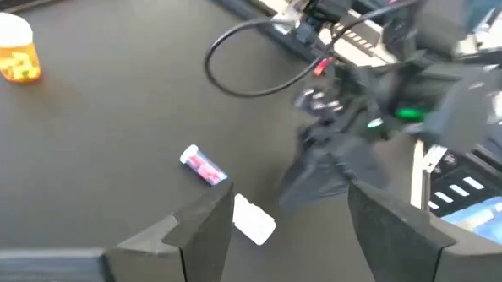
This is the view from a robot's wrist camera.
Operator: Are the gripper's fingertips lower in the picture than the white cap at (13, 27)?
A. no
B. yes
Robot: B.
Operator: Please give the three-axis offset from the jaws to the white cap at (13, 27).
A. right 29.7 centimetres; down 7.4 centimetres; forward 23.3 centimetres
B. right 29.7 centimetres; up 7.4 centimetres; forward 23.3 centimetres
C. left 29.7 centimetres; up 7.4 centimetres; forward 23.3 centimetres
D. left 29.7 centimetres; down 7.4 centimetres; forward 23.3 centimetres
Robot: C.
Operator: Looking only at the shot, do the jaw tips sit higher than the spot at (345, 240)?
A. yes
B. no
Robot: A.
